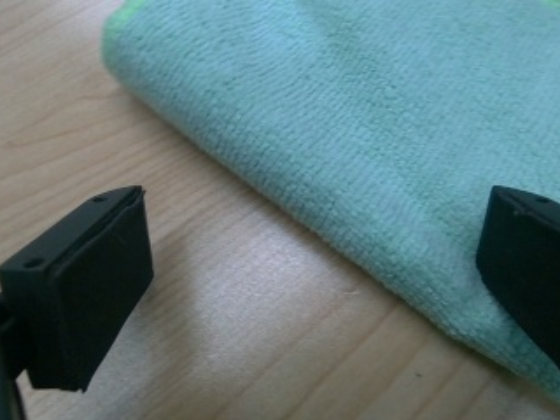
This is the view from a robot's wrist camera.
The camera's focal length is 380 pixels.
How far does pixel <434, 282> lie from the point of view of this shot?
around 85 millimeters
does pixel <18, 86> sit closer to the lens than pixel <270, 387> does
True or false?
false
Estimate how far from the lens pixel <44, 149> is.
around 121 millimeters
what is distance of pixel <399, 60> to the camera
around 111 millimeters
